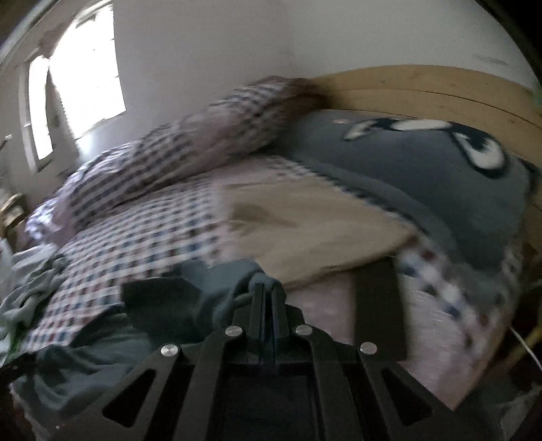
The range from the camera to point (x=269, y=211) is 43.0 centimeters.
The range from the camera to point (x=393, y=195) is 31.8 centimeters.
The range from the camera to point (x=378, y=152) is 37.0 centimeters.
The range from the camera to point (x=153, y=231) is 49.3 centimeters.
